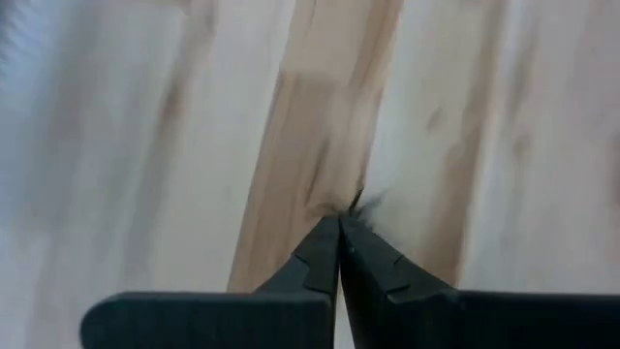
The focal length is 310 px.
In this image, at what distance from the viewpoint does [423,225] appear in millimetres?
123

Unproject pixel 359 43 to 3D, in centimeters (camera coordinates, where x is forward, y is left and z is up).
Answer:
(12.9, -2.0, 5.5)

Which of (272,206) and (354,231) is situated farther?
(272,206)

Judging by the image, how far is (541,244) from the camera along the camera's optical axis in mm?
123

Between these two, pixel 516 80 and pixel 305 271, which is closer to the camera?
pixel 305 271

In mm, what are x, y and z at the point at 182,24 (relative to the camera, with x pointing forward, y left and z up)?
(129, 54, 63)

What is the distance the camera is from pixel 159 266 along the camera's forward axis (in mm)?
122

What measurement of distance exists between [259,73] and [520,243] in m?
0.125

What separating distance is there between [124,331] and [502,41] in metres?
0.156

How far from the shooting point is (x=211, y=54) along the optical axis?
128 mm

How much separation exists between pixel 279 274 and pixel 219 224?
6.5cm

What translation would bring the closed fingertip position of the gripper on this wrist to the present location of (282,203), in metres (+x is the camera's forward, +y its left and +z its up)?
(0.014, 0.022, 0.009)

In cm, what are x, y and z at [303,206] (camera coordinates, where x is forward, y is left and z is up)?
(12.4, 0.3, -1.2)

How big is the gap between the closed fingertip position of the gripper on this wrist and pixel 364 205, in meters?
0.020

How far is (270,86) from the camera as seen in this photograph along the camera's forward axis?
0.127 metres

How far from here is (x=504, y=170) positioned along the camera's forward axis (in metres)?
0.125

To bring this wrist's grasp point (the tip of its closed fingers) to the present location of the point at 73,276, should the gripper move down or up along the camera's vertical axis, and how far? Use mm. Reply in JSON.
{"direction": "down", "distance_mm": 20}

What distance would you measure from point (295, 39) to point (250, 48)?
19 mm

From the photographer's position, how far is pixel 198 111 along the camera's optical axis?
0.415 feet

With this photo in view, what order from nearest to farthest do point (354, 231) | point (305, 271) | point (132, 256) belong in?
point (305, 271)
point (354, 231)
point (132, 256)

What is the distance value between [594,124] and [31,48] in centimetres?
23.3

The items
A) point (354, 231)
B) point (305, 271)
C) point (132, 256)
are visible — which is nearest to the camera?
point (305, 271)

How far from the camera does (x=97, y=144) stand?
0.125 meters

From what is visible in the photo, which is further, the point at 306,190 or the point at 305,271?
the point at 306,190

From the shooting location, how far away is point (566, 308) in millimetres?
35

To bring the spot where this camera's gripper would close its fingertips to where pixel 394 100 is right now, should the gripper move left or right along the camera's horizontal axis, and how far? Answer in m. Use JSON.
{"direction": "right", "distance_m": 0.023}

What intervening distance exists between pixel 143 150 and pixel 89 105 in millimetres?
30
